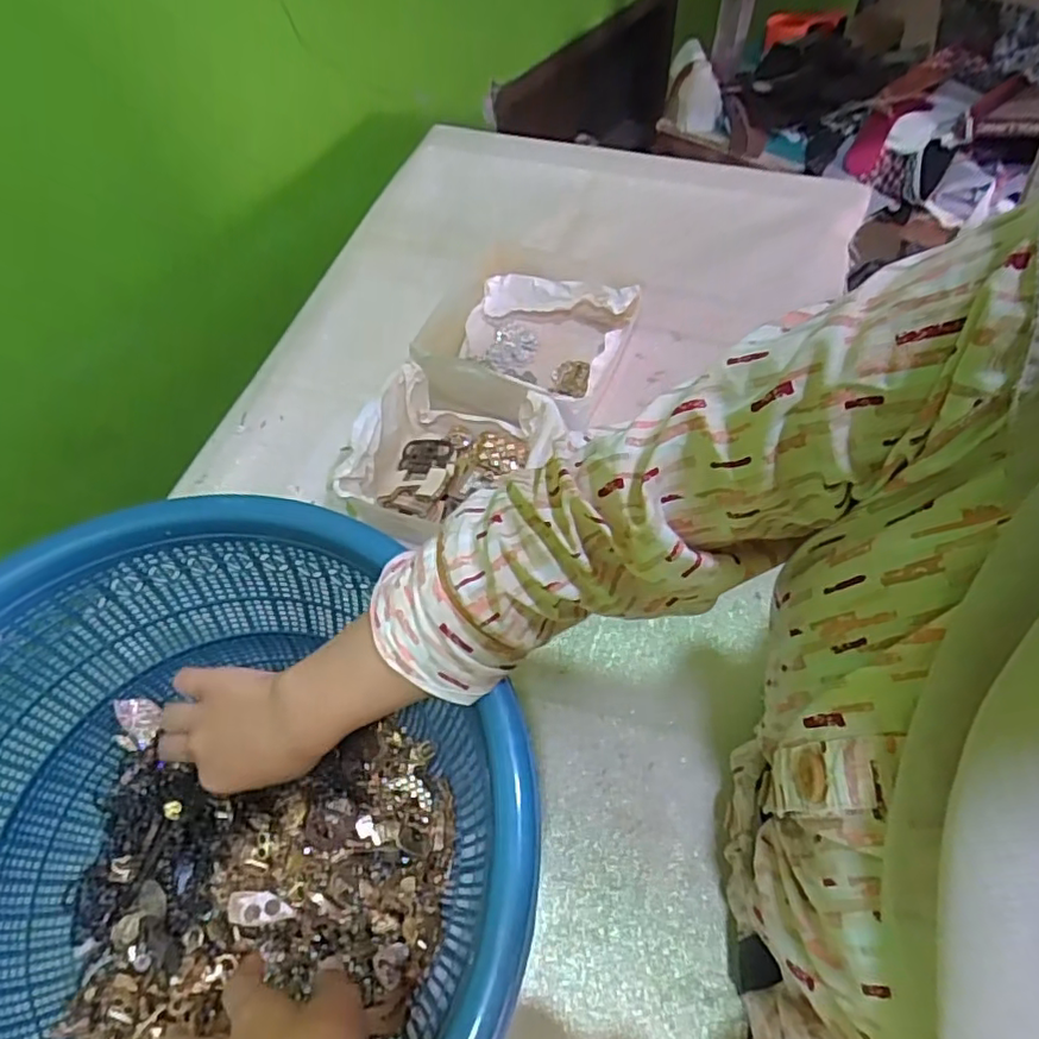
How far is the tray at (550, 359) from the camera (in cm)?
70.3
